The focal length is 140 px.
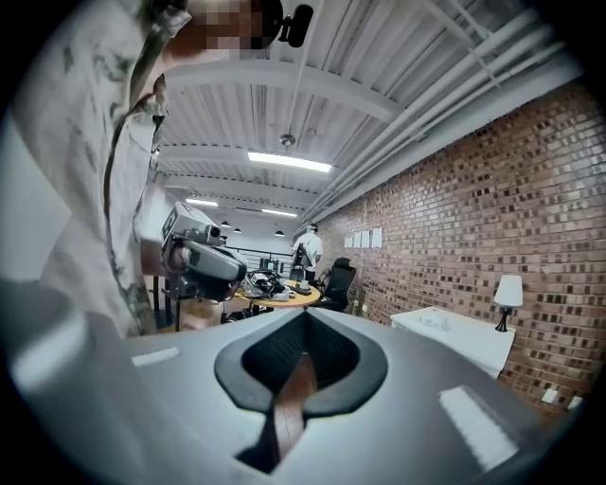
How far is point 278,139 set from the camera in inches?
81.08

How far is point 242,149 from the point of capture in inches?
90.31

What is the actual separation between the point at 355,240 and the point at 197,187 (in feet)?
14.672

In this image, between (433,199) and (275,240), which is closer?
(433,199)

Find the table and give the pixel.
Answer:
(454, 334)

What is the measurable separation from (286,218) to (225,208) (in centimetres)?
218.5

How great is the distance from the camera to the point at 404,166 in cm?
150.1

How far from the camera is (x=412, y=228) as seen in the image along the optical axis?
1389mm

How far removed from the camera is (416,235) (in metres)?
1.328

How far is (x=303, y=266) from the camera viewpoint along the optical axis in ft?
7.332

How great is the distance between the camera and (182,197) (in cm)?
411.6

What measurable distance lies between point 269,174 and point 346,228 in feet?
7.395

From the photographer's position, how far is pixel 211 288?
189 millimetres

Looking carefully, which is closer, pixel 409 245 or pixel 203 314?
pixel 409 245

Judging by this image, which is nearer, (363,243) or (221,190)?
(363,243)

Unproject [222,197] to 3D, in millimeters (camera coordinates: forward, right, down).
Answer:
(4473, -2860, -1477)

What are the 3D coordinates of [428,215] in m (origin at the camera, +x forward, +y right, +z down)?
(1.191, 1.281, -0.252)

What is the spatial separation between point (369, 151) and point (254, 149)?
78.90 inches
